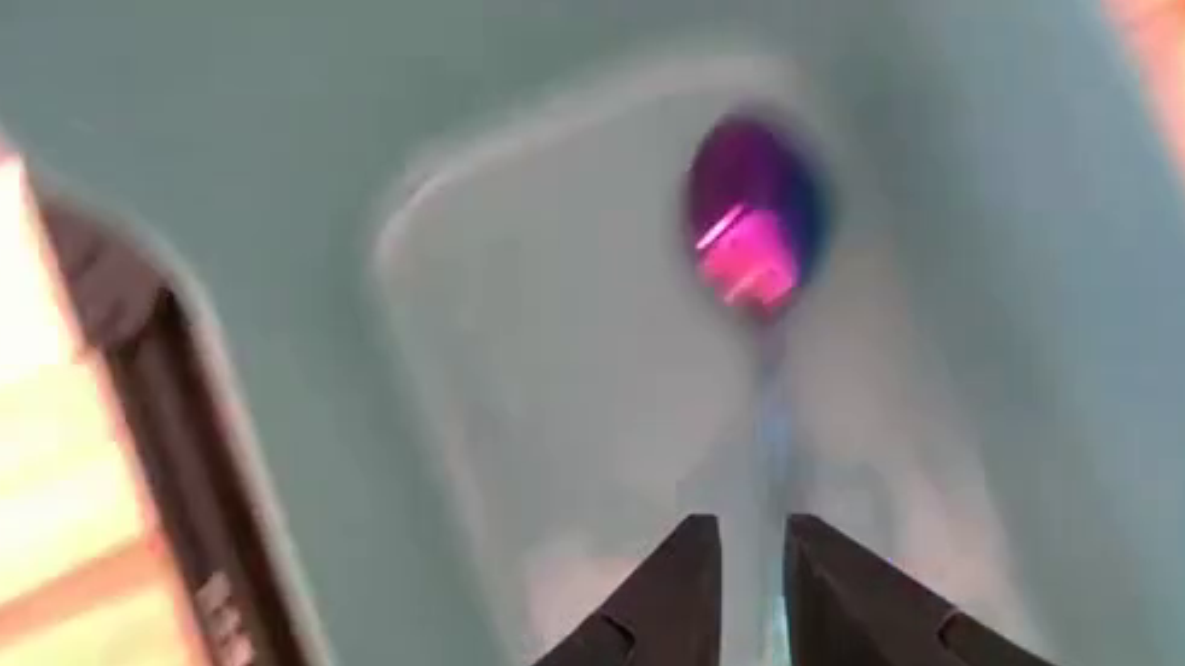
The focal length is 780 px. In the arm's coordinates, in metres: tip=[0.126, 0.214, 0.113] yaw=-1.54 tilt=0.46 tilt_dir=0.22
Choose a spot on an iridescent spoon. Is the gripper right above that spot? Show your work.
Iridescent spoon: pixel (754, 187)
Going straight down, the gripper lands at: (758, 527)
Offset right in the picture: about 0.000 m
Offset up in the picture: about 0.098 m
Picture right, in the arm's axes = (cos(yaw), sin(yaw)) = (cos(-1.54), sin(-1.54)) = (0.031, -1.000)
Picture up, in the arm's axes = (-sin(yaw), cos(yaw)) = (1.000, 0.031)
Move = offset right * picture right + offset up * picture up = 0.000 * (0.031, -1.000) + 0.098 * (1.000, 0.031) = (0.098, 0.003) m
New position = tip + move = (0.126, 0.214) + (0.098, 0.003) = (0.224, 0.217) m
Distance to move = sqrt(0.098^2 + 0.003^2) = 0.098 m
Lined up (within 0.02 m)? 0.098 >= 0.02, so no
